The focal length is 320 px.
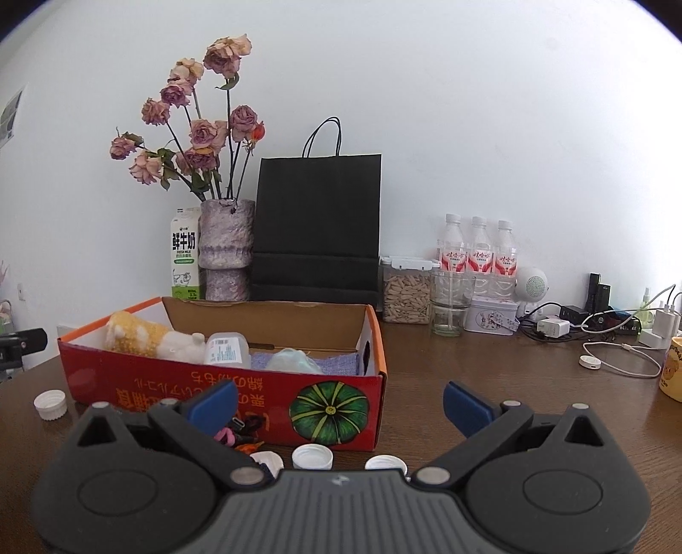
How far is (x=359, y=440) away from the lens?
0.24m

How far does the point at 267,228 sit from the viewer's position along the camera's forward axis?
61.9cm

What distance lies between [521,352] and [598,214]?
20.12 inches

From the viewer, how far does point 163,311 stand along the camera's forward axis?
1.464ft

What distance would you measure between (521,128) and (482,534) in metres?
0.84

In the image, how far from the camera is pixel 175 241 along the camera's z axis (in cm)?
65.9

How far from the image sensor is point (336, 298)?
0.62m

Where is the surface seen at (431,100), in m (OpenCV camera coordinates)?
(0.210, -0.492, 0.612)

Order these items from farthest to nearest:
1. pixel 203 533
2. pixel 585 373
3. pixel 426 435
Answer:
pixel 585 373, pixel 426 435, pixel 203 533

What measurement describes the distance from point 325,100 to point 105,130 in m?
0.78

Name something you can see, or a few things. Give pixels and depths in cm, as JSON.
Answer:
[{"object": "table", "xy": [490, 375], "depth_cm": 38.6}, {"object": "plush toy", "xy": [145, 337], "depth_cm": 31.1}, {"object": "box", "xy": [272, 405], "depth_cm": 22.9}, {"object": "paper bag", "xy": [318, 226], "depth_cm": 60.7}]

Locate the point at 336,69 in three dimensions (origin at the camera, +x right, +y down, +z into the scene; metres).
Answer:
(-0.013, -0.588, 0.618)

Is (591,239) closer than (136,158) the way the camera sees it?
No

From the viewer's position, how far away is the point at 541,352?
46.8 centimetres

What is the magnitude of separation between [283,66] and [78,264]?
94.6 centimetres

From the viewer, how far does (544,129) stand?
0.58 m

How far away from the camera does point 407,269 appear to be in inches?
23.63

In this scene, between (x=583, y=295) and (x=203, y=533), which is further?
(x=583, y=295)
